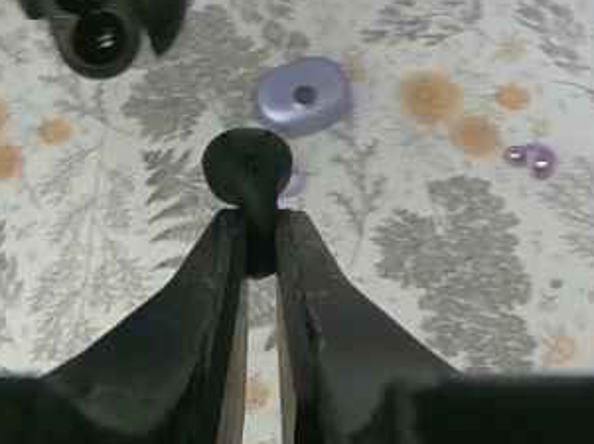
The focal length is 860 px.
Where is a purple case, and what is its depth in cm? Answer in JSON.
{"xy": [302, 93], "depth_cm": 54.4}
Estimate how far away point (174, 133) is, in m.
0.566
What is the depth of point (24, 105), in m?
0.588
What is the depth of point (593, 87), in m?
0.555
